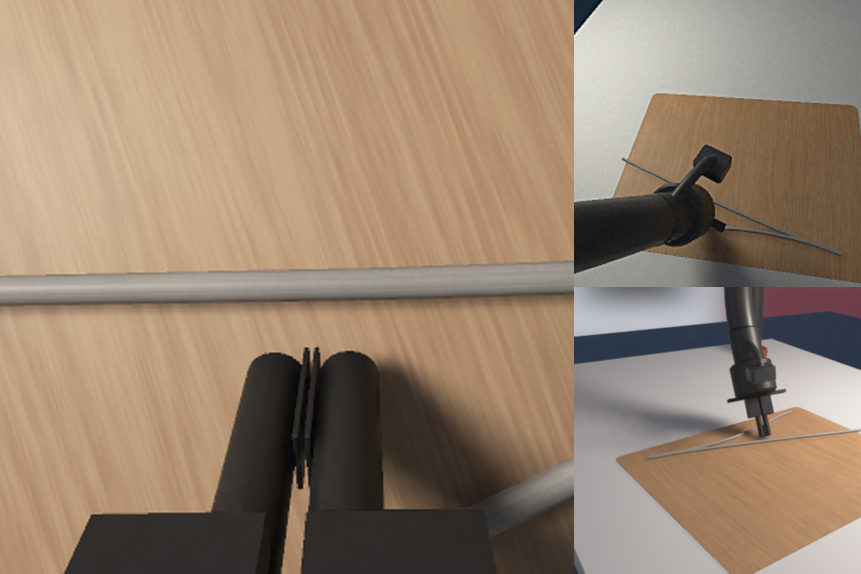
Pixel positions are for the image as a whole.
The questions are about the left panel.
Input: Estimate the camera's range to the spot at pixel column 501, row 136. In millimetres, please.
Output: about 109 mm
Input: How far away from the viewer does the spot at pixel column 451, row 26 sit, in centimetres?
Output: about 11.1 cm
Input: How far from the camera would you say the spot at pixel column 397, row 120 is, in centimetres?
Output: about 11.3 cm
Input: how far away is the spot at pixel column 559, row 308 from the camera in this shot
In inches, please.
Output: about 4.2 in
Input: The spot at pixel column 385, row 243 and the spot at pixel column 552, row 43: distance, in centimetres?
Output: about 4.7 cm
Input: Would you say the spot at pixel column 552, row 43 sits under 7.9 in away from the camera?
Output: yep
